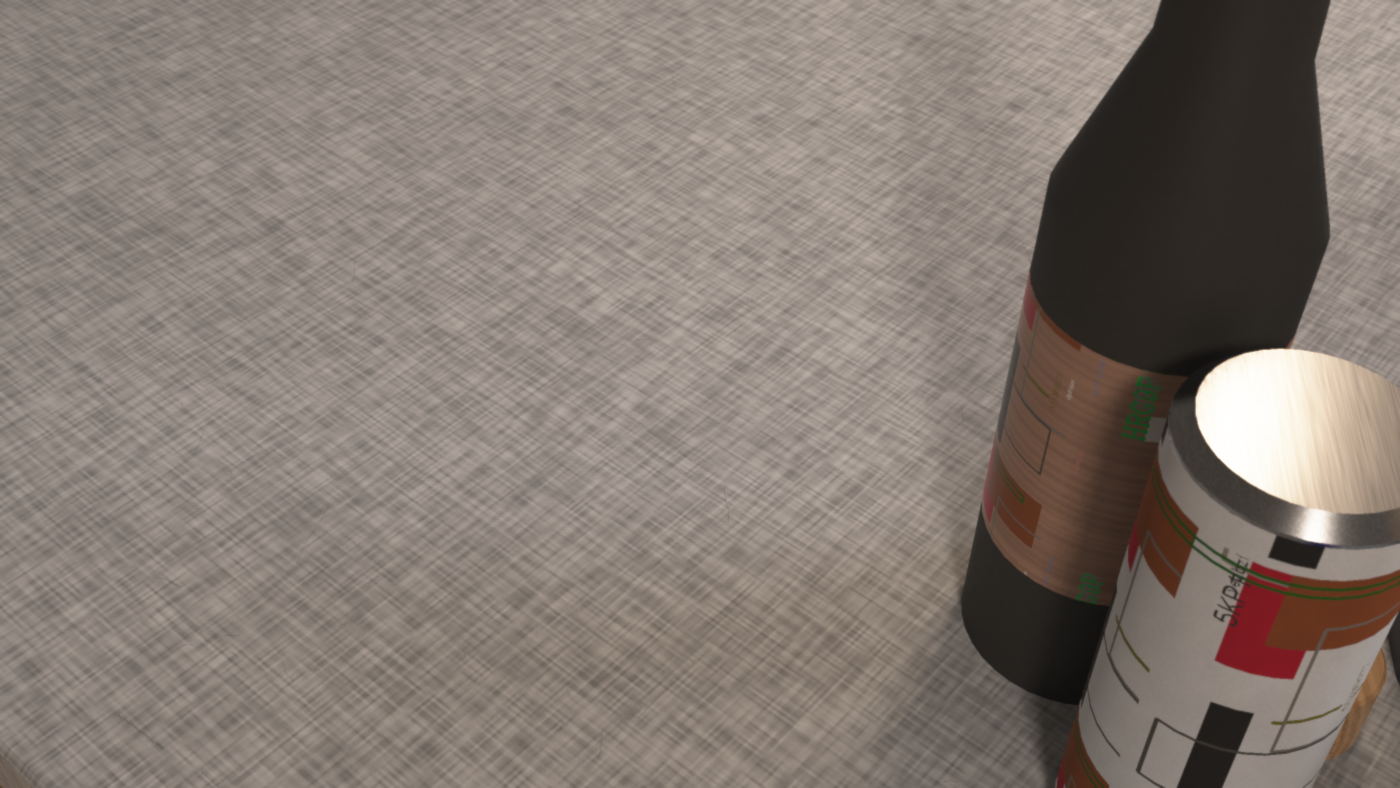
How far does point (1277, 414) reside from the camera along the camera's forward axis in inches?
11.97

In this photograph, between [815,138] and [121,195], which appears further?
[815,138]

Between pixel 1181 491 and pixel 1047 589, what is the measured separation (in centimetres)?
9.8

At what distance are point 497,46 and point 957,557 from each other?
12.47 inches

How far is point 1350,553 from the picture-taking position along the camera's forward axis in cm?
28.6

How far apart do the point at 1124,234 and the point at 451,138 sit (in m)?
0.338

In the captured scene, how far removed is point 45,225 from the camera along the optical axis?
55.8 cm

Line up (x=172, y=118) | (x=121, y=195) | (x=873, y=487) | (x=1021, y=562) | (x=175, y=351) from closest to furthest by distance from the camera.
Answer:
1. (x=1021, y=562)
2. (x=873, y=487)
3. (x=175, y=351)
4. (x=121, y=195)
5. (x=172, y=118)

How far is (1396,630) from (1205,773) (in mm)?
128

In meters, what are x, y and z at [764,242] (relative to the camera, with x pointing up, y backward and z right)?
(0.053, -0.562, 0.023)

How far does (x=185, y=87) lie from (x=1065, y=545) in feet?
1.341

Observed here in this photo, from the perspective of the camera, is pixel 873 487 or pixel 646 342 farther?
pixel 646 342

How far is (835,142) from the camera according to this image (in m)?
0.610

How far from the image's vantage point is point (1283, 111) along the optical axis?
31.2 cm

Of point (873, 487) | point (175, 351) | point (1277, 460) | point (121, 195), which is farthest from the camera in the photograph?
point (121, 195)

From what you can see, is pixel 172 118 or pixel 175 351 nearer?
pixel 175 351

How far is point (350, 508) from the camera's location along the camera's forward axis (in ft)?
1.518

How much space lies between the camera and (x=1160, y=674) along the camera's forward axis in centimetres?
32.6

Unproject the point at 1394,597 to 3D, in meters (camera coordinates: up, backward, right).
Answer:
(-0.038, -0.301, 0.131)

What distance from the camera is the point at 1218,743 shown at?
32.7cm

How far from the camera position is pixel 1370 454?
0.973ft

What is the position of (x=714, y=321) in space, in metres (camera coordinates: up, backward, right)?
(0.024, -0.530, 0.005)

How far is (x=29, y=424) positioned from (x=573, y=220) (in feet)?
0.631
